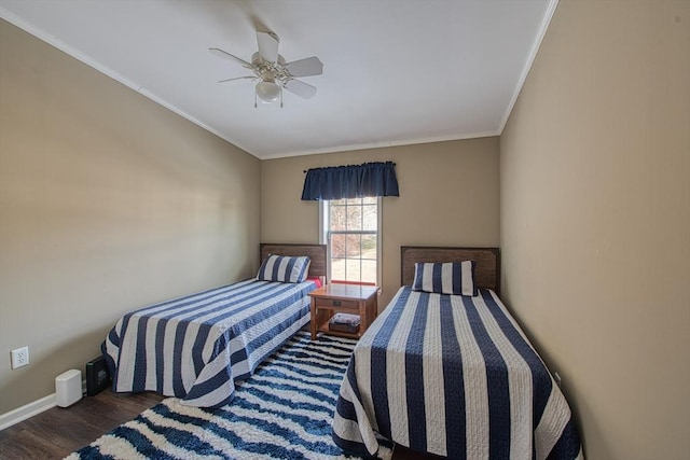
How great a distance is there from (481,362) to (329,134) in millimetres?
2728

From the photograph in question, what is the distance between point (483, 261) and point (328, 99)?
2.39m

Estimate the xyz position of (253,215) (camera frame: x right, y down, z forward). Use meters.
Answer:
(-1.35, -0.21, 3.82)

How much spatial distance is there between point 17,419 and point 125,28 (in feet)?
8.35

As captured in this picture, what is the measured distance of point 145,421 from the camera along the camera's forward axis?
1611 millimetres

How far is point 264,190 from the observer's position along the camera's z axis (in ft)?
12.9

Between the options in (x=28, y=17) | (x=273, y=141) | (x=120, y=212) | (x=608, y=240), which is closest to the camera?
(x=608, y=240)

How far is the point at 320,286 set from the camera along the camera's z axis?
3455 millimetres

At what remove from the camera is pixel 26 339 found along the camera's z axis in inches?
65.7

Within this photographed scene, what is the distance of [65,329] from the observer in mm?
1852

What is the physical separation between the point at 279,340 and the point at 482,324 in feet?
5.69

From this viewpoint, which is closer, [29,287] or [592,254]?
[592,254]

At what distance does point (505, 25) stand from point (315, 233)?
9.37ft

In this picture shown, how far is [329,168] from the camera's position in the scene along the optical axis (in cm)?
354

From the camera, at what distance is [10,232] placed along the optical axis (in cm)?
160

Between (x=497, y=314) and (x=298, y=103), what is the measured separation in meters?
2.52

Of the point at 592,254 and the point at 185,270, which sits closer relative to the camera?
the point at 592,254

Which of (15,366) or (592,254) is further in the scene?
(15,366)

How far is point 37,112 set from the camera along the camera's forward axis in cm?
171

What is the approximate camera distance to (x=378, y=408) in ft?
4.47

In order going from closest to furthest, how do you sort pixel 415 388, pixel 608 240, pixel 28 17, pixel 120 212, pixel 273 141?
pixel 608 240 < pixel 415 388 < pixel 28 17 < pixel 120 212 < pixel 273 141

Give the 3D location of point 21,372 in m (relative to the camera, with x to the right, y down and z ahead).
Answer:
(-2.07, 0.91, 1.64)

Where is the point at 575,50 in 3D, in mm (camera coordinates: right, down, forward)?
(1012, -791, 1128)
